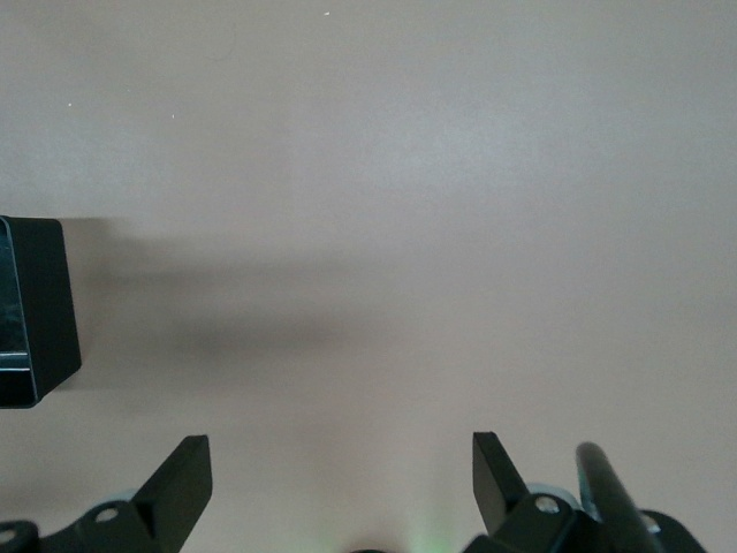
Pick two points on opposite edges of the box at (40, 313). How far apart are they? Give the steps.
Physical size: about 22.7 cm
Edge pixels: (40, 219), (40, 400)
Size in pixels = 400 - 219 = 181 px
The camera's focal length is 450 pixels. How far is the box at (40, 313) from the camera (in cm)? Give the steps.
Depth = focal length * physical size / size in pixels = 450 * 22.7 / 181 = 56.4 cm
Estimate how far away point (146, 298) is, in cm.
63.1
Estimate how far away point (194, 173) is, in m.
0.598
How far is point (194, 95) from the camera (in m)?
0.580
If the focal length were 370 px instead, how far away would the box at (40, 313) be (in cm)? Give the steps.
Depth = focal length * physical size / size in pixels = 370 * 22.7 / 181 = 46.4 cm
